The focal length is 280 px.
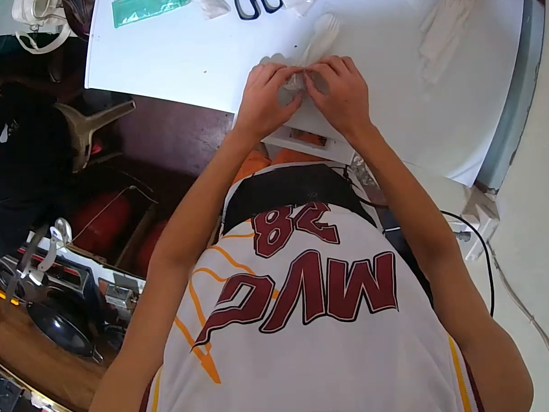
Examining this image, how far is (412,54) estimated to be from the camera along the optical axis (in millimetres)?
433

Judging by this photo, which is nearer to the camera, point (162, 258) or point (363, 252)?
point (363, 252)

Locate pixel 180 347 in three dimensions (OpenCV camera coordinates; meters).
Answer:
(-0.082, 0.131, 0.222)

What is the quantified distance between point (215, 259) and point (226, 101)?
0.31m

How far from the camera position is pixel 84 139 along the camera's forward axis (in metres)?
0.96

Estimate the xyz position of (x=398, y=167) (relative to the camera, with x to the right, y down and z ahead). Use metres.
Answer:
(0.197, -0.057, 0.408)

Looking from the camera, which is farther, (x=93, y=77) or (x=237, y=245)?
(x=93, y=77)

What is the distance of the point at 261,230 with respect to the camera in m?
0.37

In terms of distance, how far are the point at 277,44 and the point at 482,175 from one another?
0.59 meters

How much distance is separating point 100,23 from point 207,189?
42.0 centimetres

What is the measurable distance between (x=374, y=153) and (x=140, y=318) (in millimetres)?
407

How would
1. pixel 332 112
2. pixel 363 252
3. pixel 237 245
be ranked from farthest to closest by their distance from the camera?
pixel 332 112 → pixel 237 245 → pixel 363 252

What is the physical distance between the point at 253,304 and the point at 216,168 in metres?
0.24

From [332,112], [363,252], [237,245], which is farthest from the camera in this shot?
[332,112]

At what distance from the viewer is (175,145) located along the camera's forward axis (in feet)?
4.59

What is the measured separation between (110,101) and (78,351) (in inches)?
50.97

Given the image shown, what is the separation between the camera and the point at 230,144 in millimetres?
452

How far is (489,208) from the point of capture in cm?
53.3

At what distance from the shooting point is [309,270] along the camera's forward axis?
27.0cm

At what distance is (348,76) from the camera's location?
40.5 cm

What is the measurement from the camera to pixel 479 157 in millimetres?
544

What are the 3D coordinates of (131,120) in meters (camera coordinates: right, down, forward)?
(-0.768, -0.455, 1.319)
